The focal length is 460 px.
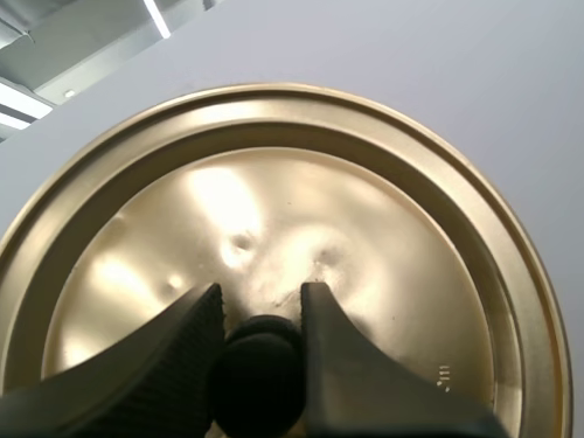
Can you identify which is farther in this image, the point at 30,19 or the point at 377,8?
the point at 30,19

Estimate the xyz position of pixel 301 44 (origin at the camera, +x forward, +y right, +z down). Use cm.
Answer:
(40.9, 0.9, -16.0)

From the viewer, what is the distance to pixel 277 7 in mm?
406

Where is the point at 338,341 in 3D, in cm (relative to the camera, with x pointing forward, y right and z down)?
(8.7, 0.9, 2.3)

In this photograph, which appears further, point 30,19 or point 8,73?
point 8,73

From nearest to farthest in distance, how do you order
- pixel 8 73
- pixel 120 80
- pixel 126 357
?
pixel 126 357
pixel 120 80
pixel 8 73

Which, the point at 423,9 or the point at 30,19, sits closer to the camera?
the point at 423,9

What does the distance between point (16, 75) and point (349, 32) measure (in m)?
2.906

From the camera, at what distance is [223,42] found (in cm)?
40.5

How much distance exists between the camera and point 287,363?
11.3cm

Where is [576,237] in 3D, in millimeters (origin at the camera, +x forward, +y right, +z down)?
(437, 283, 19)

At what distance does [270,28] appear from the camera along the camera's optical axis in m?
0.407

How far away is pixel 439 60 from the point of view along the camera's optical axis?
41.8 centimetres

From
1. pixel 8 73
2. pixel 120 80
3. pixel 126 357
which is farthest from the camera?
pixel 8 73

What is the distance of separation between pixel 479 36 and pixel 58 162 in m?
0.405

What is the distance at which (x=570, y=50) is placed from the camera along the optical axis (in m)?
0.426

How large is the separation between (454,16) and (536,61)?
0.305 feet

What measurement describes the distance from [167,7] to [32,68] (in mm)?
915

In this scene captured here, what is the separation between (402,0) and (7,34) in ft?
7.519

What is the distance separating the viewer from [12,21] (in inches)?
79.66

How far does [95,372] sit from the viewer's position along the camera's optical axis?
78mm

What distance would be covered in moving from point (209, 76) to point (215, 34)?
0.039 m

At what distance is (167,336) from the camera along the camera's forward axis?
0.093 metres
